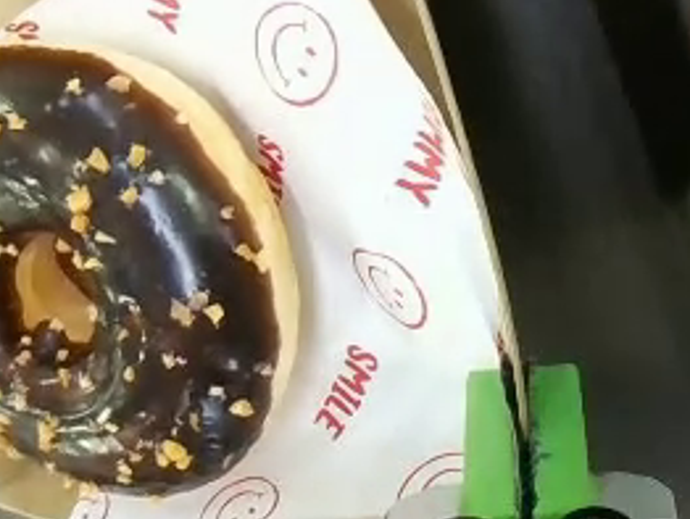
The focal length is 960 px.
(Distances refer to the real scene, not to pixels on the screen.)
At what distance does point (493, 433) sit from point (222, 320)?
0.050 m

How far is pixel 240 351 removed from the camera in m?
0.159

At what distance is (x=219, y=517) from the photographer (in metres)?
0.188

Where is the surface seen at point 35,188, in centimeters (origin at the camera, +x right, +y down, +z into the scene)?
(-5.3, -1.1, 15.9)

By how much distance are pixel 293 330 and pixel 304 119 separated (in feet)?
0.118

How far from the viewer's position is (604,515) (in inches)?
4.27

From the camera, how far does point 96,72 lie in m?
0.152

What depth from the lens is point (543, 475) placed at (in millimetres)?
124

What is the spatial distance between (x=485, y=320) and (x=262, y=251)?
3.8cm

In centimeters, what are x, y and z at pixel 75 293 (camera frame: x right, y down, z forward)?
(-5.1, 0.7, 17.6)

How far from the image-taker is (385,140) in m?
0.150

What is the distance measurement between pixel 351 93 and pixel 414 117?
0.011 meters

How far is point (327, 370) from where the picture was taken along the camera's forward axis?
0.170 metres

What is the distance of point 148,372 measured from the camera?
0.535 ft

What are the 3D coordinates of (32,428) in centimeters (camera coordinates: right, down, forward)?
(-6.1, 3.4, 17.8)

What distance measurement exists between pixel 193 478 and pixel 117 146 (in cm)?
6.3

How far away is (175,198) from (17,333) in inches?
1.94

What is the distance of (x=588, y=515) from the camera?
4.29 inches
